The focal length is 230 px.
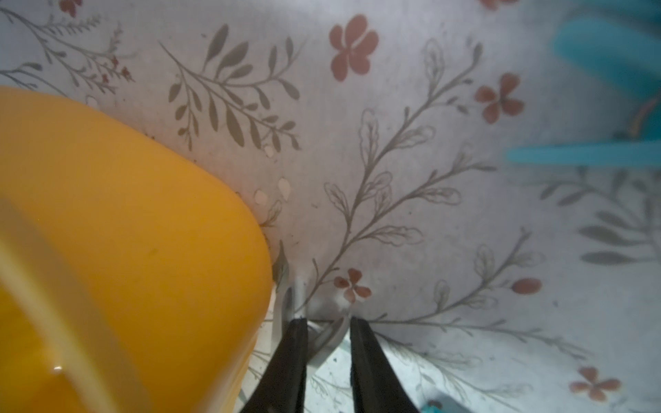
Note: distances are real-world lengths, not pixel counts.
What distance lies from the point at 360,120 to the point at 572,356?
102 millimetres

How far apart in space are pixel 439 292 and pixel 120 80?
0.158m

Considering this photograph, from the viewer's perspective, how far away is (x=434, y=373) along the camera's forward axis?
9.3 centimetres

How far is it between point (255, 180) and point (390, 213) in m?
0.056

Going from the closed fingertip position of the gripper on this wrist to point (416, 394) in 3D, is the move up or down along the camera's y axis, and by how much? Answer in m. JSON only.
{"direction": "down", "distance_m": 0.025}

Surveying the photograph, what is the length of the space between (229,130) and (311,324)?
8.6 cm

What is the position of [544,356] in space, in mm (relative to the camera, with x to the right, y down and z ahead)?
(75, 49, 80)

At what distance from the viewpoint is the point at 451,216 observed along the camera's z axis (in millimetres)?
78

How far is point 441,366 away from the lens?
0.092 meters

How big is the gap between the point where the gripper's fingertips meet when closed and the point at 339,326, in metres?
0.007

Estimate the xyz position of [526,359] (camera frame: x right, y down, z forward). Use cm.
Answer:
(7.0, 5.2, 8.2)

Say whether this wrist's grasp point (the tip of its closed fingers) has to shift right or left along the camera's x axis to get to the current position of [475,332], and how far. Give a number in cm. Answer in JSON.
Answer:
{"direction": "right", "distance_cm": 5.4}

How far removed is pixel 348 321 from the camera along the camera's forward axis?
0.325 feet

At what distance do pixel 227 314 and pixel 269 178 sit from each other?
48 millimetres

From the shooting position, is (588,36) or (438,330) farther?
(438,330)

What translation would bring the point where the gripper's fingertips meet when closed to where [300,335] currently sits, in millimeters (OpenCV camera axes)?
(-11, -6, -12)

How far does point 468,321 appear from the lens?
3.32 inches

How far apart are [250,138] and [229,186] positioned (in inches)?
0.87

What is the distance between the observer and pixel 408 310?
9.0 cm

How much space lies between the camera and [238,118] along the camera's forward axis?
0.300ft

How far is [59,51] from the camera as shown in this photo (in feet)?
0.359

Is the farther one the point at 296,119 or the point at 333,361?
the point at 333,361

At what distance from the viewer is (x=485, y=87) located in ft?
0.220

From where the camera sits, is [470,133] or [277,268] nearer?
[470,133]

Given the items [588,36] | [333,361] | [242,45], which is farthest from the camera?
[333,361]

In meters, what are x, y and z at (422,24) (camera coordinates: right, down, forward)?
(0.028, -0.049, 0.068)

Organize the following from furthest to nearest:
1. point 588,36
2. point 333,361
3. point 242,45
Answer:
1. point 333,361
2. point 242,45
3. point 588,36
